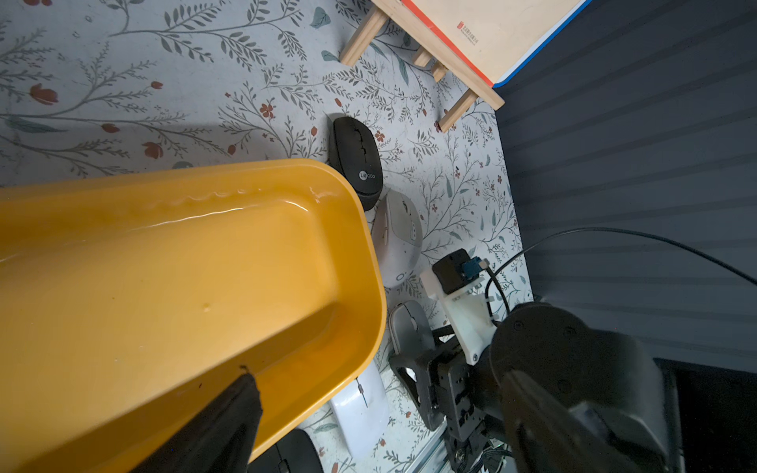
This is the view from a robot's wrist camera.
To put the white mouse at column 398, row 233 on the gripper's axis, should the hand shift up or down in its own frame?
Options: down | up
down
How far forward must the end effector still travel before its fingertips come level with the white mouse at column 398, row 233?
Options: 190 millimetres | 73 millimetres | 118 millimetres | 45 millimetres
190 millimetres
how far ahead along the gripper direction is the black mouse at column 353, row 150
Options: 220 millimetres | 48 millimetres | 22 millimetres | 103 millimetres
220 millimetres
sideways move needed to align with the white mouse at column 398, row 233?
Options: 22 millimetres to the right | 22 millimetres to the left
22 millimetres to the right
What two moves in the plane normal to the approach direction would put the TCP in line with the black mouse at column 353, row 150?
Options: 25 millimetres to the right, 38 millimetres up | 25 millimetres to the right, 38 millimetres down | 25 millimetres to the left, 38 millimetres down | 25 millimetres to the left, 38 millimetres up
25 millimetres to the left, 38 millimetres up
